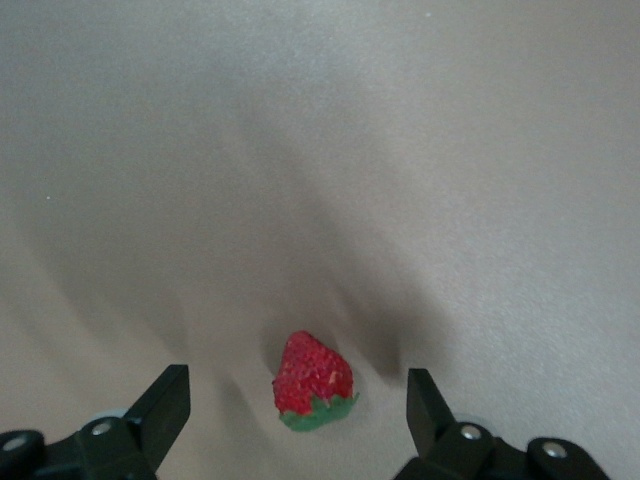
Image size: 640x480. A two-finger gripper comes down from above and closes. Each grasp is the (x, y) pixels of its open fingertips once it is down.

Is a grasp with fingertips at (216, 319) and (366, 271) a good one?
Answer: No

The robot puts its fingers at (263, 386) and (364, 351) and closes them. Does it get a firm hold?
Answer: Yes

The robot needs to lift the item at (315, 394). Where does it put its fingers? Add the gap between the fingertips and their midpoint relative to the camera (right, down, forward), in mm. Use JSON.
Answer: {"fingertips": [[261, 392], [372, 360]], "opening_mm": 48, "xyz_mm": [-3, 54, 157]}

